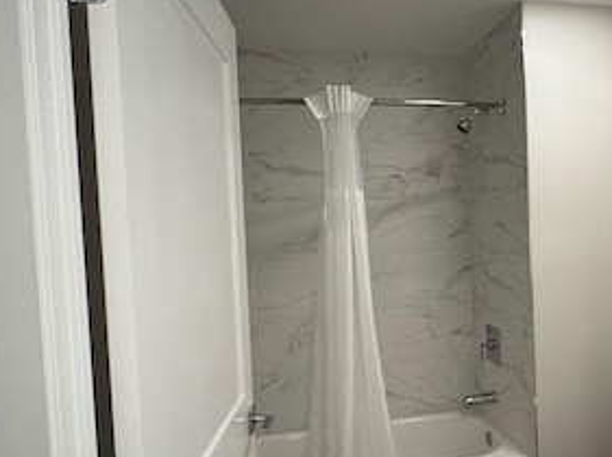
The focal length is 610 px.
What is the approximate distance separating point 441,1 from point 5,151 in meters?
2.10

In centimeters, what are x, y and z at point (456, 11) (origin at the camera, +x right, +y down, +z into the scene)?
(66, -92, 255)

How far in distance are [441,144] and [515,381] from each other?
130 cm

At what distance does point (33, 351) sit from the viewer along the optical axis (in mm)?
709

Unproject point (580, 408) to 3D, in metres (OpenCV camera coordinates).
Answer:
(1.22, 0.80, 2.47)

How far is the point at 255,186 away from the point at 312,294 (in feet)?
2.07

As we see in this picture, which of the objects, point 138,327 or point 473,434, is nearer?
point 138,327

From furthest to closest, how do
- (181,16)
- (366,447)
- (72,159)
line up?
(366,447), (181,16), (72,159)

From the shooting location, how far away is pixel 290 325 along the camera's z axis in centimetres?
322

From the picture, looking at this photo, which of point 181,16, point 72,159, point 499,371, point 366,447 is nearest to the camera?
point 72,159

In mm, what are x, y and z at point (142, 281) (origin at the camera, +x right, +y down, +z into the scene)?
(-213, 76, 892)

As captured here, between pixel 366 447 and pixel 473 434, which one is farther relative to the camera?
pixel 473 434

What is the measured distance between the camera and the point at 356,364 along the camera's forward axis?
2.45 m

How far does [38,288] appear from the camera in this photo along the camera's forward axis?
71cm

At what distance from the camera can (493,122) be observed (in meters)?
2.82

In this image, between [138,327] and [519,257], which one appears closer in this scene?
[138,327]

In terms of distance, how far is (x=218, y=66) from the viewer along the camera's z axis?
1.49 m

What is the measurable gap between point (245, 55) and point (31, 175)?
8.41 feet

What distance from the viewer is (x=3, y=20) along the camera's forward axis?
701 mm

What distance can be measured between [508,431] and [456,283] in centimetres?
83

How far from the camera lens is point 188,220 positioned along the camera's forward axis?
115 cm

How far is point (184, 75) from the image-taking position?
1.17m

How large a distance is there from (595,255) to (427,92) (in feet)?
4.17
